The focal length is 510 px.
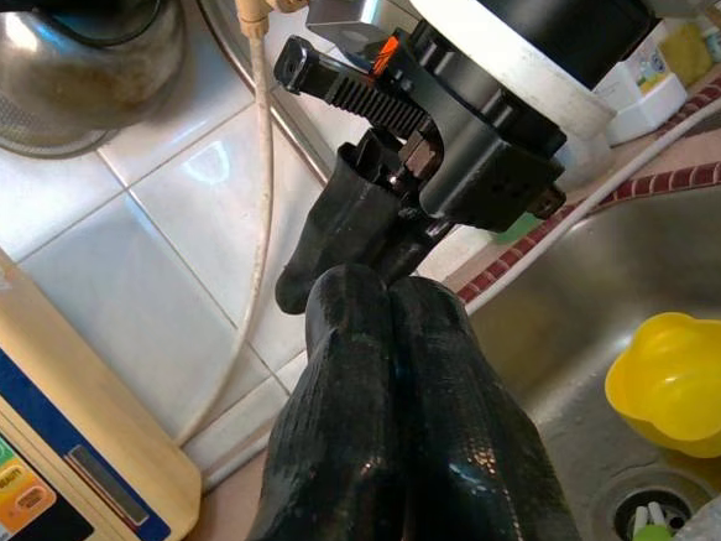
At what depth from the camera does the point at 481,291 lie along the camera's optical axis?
19.00 inches

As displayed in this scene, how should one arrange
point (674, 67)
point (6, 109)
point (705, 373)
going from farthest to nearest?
point (674, 67)
point (6, 109)
point (705, 373)

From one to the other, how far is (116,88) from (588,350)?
1.613ft

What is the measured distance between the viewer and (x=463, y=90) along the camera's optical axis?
125mm

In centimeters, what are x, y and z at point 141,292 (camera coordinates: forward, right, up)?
(49.7, -22.2, -2.3)

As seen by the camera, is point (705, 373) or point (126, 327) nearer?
point (705, 373)

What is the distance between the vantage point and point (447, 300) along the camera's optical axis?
0.300ft

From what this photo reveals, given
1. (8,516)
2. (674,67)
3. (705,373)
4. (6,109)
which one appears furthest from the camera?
(674,67)

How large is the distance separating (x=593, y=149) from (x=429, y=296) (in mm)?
513

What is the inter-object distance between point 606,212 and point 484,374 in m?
0.469

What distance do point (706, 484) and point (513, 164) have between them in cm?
34.6

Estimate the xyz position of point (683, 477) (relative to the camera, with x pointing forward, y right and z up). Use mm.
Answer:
(360, 237, -151)

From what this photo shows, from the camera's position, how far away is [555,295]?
484mm

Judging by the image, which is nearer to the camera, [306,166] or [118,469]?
[118,469]

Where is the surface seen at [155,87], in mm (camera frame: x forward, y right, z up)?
(432, -180, 161)

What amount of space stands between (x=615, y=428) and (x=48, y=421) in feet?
1.452

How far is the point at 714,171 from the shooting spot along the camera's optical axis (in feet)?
1.283

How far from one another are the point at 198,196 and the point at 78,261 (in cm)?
13.4

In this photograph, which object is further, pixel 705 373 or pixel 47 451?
pixel 705 373

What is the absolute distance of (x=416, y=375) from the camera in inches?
2.74

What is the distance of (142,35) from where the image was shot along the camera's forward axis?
40.0cm

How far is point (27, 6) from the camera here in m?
0.355

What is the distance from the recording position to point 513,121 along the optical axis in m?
0.122
